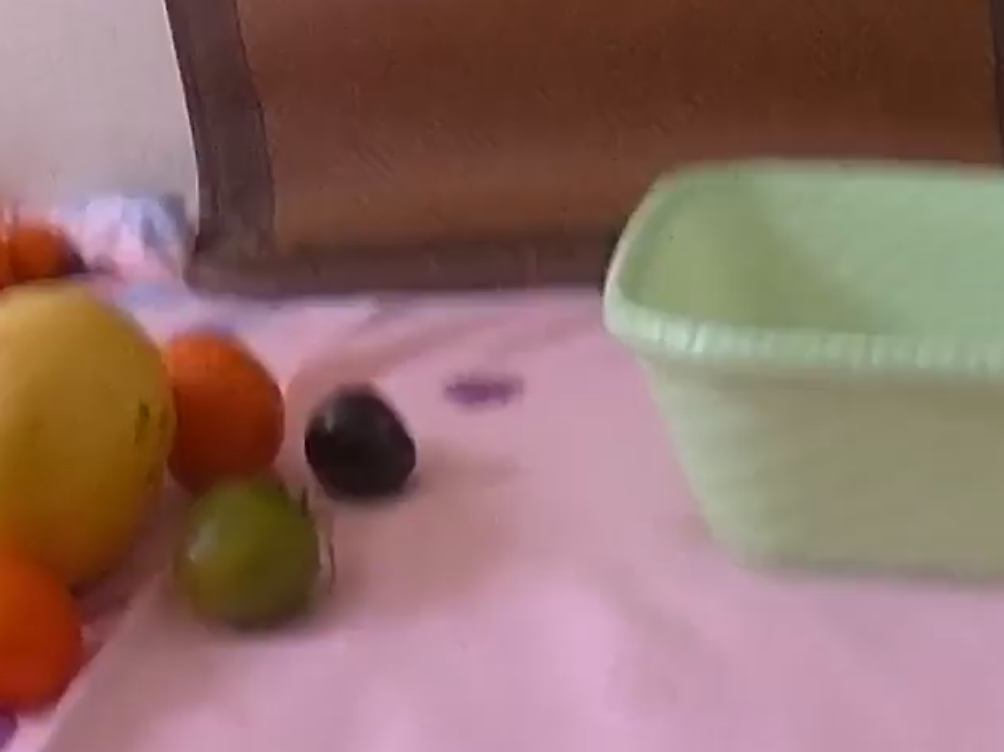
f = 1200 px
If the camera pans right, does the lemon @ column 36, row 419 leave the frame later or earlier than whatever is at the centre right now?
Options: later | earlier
earlier
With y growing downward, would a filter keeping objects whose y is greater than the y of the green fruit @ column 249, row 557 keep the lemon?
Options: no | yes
no
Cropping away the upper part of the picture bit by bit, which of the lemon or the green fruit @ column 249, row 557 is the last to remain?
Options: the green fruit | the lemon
the green fruit
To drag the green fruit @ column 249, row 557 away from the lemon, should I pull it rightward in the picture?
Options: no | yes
yes
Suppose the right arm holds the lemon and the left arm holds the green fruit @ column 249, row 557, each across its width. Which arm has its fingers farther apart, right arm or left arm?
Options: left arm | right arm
right arm
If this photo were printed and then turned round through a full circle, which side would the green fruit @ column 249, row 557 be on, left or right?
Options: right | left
left
